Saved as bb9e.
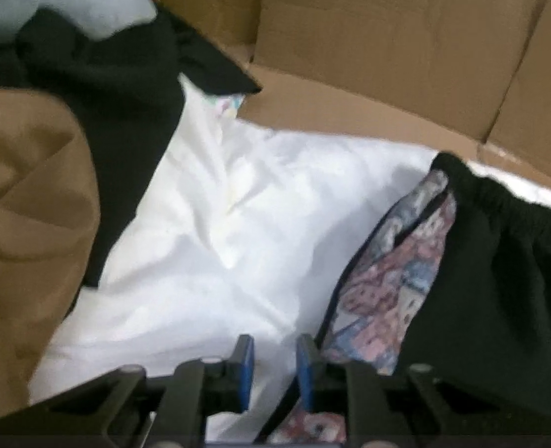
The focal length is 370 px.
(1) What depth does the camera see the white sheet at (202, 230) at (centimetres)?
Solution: 20.3
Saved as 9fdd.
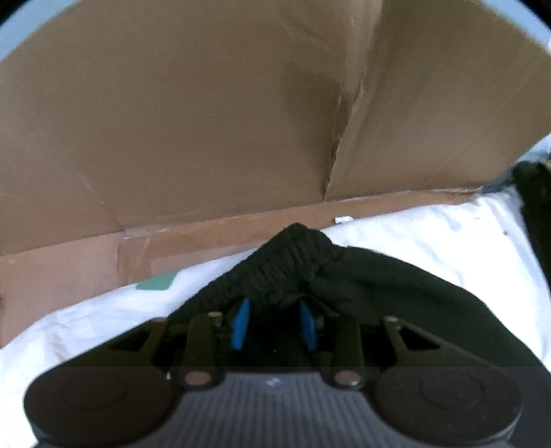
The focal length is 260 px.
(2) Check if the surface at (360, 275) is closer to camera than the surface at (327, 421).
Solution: no
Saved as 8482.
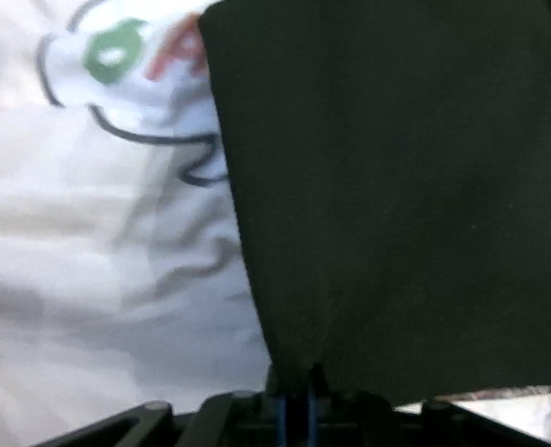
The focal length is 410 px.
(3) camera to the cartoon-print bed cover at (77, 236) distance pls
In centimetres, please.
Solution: 18.0
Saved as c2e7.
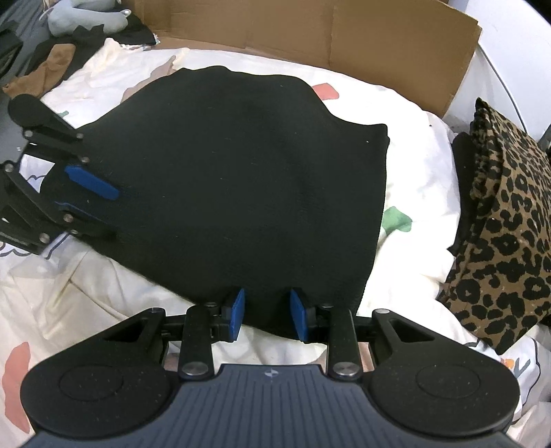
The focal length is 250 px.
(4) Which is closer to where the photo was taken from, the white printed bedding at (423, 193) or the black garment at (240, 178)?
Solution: black garment
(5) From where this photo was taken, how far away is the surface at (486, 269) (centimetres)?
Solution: 18.0
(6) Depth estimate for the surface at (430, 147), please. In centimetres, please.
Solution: 28.6
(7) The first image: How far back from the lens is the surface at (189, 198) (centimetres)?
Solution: 20.7
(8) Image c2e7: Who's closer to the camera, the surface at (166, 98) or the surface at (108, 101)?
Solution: surface at (166, 98)
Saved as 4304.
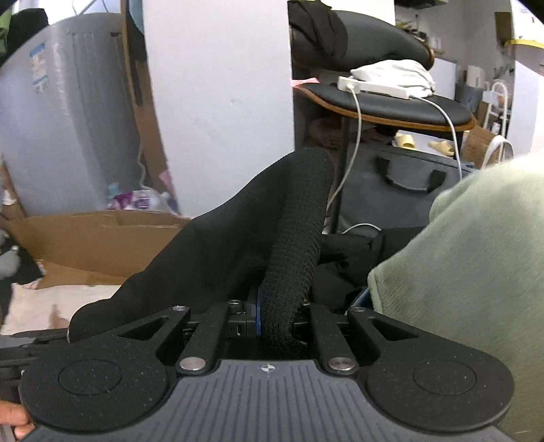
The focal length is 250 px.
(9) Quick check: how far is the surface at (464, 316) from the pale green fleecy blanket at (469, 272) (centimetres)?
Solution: 2.4
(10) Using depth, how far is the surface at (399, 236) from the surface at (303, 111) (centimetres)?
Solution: 55.0
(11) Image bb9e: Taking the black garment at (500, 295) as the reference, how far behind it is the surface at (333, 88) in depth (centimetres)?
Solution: 20.2
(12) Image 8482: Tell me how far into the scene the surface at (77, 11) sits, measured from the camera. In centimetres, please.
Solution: 19.2
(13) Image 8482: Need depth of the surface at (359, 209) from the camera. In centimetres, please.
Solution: 19.4
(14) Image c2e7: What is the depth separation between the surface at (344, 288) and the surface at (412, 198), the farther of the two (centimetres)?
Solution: 9.1
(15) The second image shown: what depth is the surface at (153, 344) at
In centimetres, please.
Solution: 6.8
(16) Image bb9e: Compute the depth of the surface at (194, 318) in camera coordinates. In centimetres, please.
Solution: 16.7
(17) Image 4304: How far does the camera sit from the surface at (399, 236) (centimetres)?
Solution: 50.3
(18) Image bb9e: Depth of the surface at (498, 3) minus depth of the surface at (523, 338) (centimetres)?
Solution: 8.5
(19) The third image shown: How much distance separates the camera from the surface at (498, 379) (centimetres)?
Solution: 19.6
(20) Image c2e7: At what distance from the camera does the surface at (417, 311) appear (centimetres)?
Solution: 17.3
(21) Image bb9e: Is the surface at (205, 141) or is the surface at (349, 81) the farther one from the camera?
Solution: surface at (349, 81)
